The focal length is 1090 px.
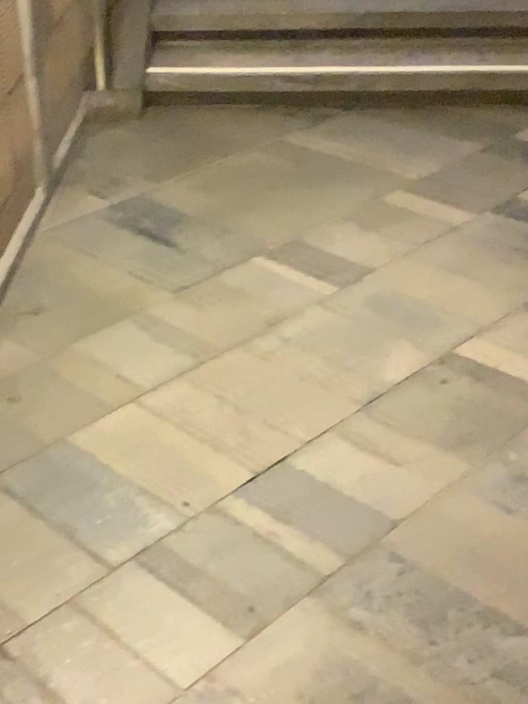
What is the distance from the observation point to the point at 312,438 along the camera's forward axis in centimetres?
240

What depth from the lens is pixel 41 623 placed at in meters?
1.90

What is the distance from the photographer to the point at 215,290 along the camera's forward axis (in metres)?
2.99

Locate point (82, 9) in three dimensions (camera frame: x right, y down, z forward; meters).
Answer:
(-0.69, -1.31, 4.12)

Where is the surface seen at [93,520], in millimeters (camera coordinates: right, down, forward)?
(-341, 337, 2146)

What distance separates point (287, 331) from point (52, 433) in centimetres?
71

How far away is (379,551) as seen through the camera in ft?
6.84

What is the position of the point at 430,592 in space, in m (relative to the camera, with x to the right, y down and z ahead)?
(0.30, 0.44, 1.99)

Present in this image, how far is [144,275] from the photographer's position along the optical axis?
305cm

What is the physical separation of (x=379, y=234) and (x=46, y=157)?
112cm

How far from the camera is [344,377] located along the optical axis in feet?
8.60

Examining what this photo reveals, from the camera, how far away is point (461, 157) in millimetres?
3870

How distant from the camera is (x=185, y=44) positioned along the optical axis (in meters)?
4.57

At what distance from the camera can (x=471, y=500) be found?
2.23 metres
